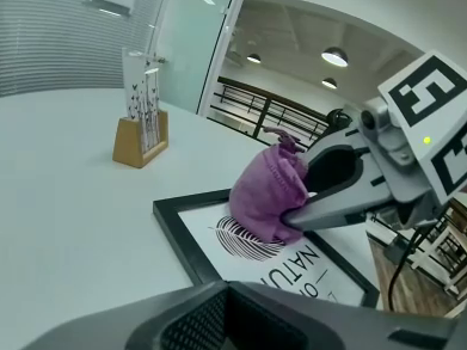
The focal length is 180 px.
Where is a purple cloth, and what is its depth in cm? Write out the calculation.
Pixel: (270, 188)
Endpoints: (238, 180), (306, 191)
Apparent span = sqrt((306 - 238)^2 + (191 - 180)^2) = 69 px
Physical span ≈ 6.4 cm
Distance = focal length * physical span / apparent span = 180 * 6.4 / 69 = 16.7 cm
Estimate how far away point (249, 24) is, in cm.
349.9
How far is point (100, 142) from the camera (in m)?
0.248
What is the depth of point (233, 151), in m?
0.392
